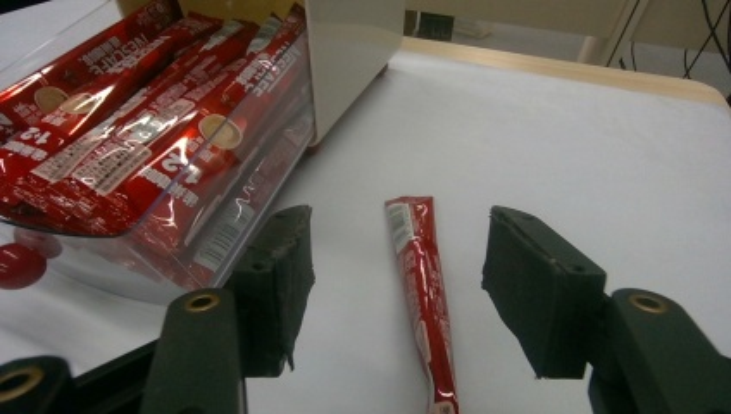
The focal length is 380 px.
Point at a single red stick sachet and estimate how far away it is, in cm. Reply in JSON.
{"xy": [423, 302], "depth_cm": 14.3}
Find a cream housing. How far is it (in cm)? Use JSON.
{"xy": [354, 43], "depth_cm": 22.7}
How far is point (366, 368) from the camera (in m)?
0.147
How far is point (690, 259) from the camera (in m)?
0.188
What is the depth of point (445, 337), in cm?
13.2
